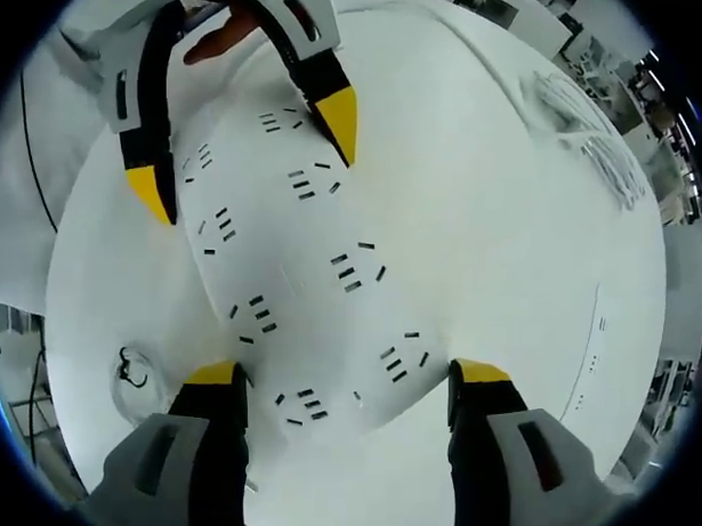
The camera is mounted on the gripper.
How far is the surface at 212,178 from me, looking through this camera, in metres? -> Looks like 0.106 metres.
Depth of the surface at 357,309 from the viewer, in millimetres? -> I'd say 102 millimetres.
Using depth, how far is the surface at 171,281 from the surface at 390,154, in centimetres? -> About 16.3 centimetres.
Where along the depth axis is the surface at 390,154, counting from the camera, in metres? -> 0.144 metres, roughly.
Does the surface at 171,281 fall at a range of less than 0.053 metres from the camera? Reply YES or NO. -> NO
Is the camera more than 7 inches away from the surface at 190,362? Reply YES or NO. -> NO
